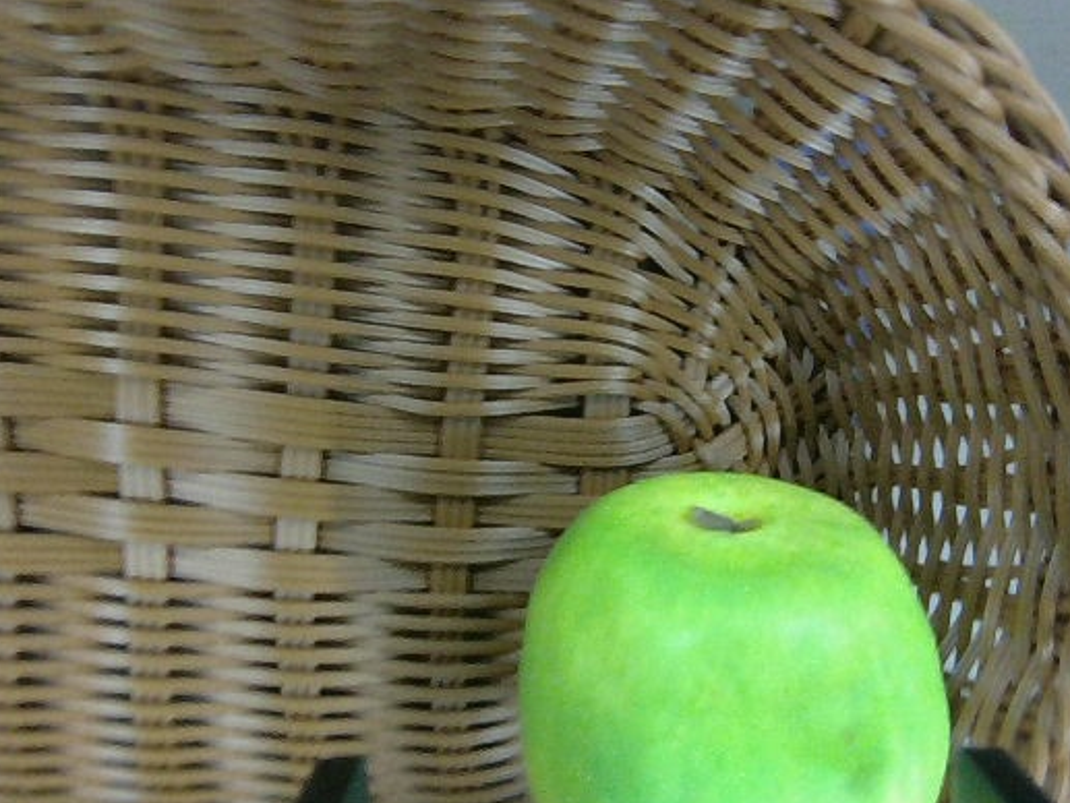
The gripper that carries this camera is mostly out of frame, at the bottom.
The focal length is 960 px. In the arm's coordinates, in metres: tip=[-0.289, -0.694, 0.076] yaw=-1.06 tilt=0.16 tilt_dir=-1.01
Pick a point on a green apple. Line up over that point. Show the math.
Green apple: at (733, 698)
Where the gripper would land: (653, 772)
Offset right in the picture ≈ 0.013 m
Offset up in the picture ≈ 0.013 m
Picture right, in the arm's axes = (cos(yaw), sin(yaw)) = (cos(-1.06), sin(-1.06)) = (0.489, -0.872)
Picture up, in the arm's axes = (-sin(yaw), cos(yaw)) = (0.872, 0.489)
Move = offset right · picture right + offset up · picture up = 0.013 · (0.489, -0.872) + 0.013 · (0.872, 0.489) = (0.018, -0.005) m
Target = tip + move = (-0.289, -0.694) + (0.018, -0.005) = (-0.271, -0.699) m
Length of the move = √(0.018² + (-0.005)²) = 0.019 m
Already lined up (within 0.02 m)? 0.019 < 0.02, so yes
